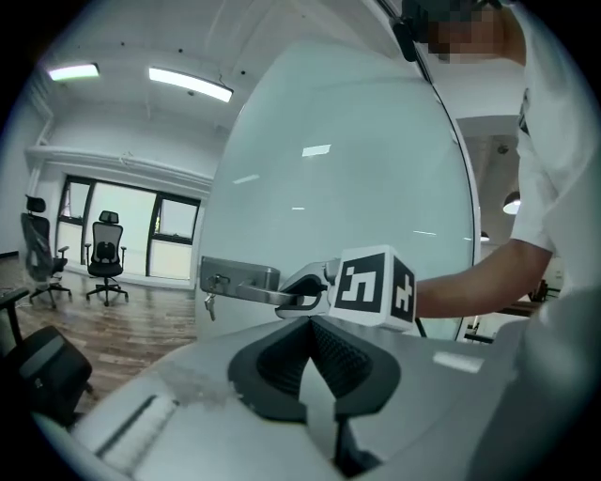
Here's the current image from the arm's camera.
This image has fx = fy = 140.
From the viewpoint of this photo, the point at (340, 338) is 71 millimeters away.
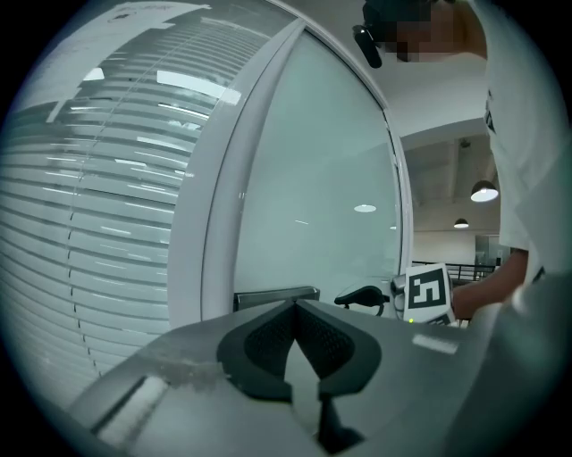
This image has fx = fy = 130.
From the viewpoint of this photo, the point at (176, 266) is 96 millimeters away.
